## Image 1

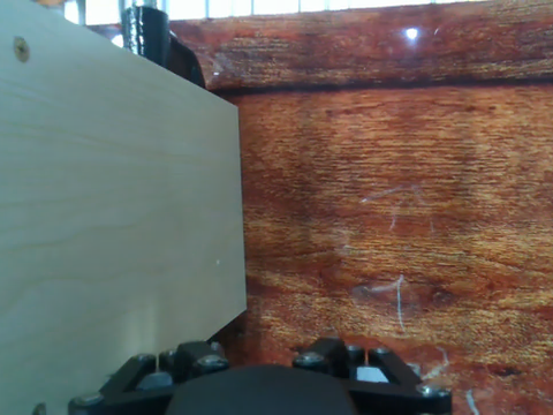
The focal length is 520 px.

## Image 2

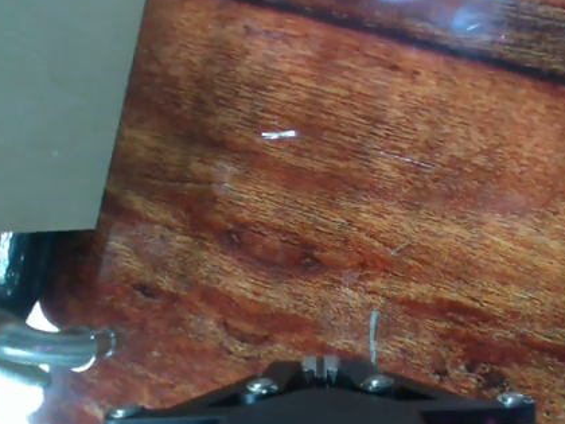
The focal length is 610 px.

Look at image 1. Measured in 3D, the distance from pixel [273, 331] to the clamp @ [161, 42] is 24.0 cm.
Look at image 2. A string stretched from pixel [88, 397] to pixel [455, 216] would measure 27.9 cm.
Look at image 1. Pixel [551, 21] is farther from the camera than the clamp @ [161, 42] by 6.7 cm.
